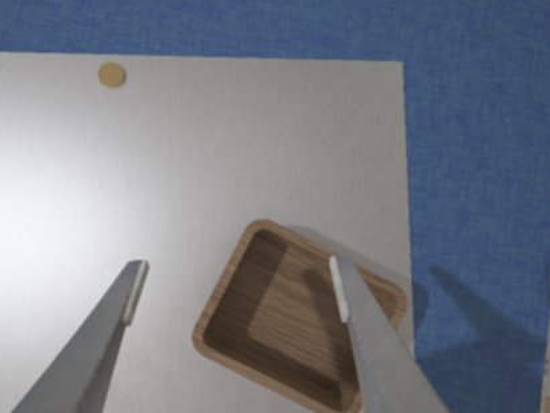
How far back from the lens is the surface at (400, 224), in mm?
Maybe 268mm.
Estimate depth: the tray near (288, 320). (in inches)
10in, roughly.
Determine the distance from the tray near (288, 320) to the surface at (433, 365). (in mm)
roughly 120mm
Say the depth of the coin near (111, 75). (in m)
I'd estimate 0.26m.
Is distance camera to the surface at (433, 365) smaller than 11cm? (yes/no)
No
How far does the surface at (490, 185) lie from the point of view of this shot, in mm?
The depth is 281mm.
